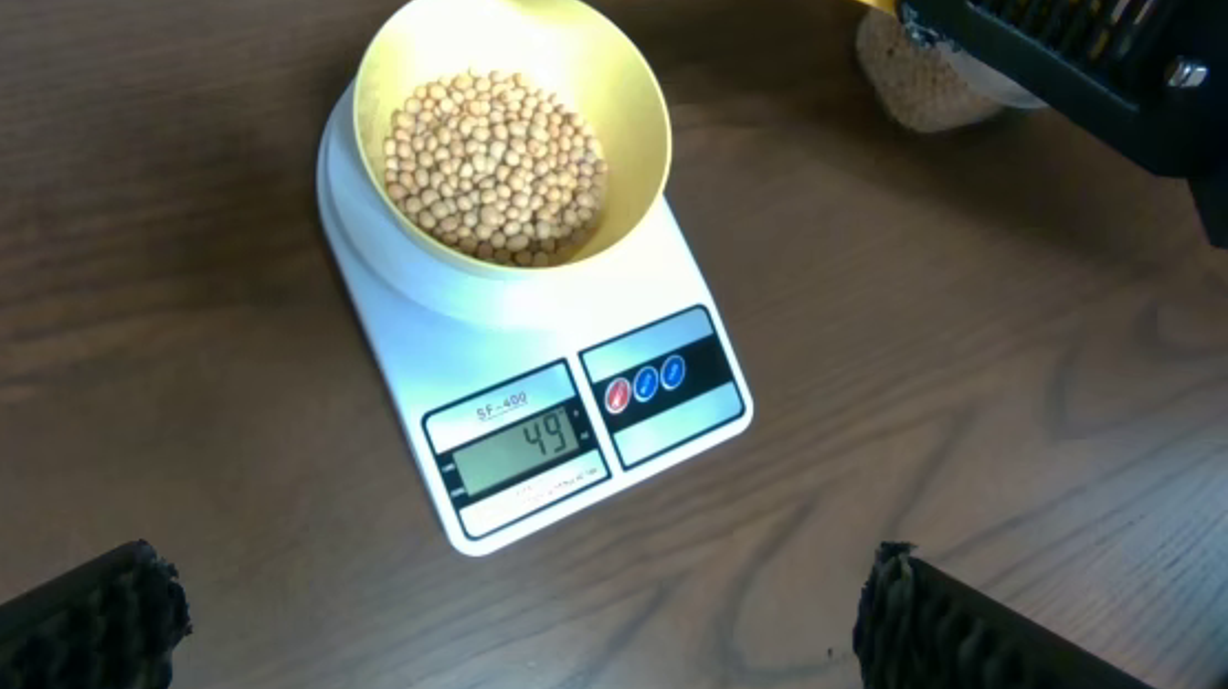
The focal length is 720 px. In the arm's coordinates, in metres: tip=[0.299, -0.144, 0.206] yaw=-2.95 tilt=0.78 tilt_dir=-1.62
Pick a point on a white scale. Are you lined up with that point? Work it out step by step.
White scale: pixel (568, 387)
Where the gripper would land, going straight down: (403, 573)
Gap right in the image ≈ 0.064 m
Gap up in the image ≈ 0.076 m
Image right, in the arm's axes = (cos(yaw), sin(yaw)) = (cos(-2.95), sin(-2.95)) = (-0.982, -0.190)
Image up, in the arm's axes = (-sin(yaw), cos(yaw)) = (0.190, -0.982)
Move = gap right · image right + gap up · image up = 0.064 · (-0.982, -0.190) + 0.076 · (0.190, -0.982) = (-0.048, -0.087) m
Target = tip + move = (0.299, -0.144) + (-0.048, -0.087) = (0.251, -0.231) m
Length of the move = √((-0.048)² + (-0.087)²) = 0.099 m
Lined up (within 0.02 m)? 0.099 ≥ 0.02, so no
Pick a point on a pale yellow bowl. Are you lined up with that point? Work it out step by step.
Pale yellow bowl: pixel (493, 23)
Where the gripper would land, going straight down: (403, 573)
Gap right in the image ≈ 0.019 m
Gap up in the image ≈ 0.211 m
Image right, in the arm's axes = (cos(yaw), sin(yaw)) = (cos(-2.95), sin(-2.95)) = (-0.982, -0.190)
Image up, in the arm's axes = (-sin(yaw), cos(yaw)) = (0.190, -0.982)
Move = gap right · image right + gap up · image up = 0.019 · (-0.982, -0.190) + 0.211 · (0.190, -0.982) = (0.021, -0.211) m
Target = tip + move = (0.299, -0.144) + (0.021, -0.211) = (0.320, -0.355) m
Length of the move = √(0.021² + (-0.211)²) = 0.212 m
Lined up (within 0.02 m)? 0.212 ≥ 0.02, so no
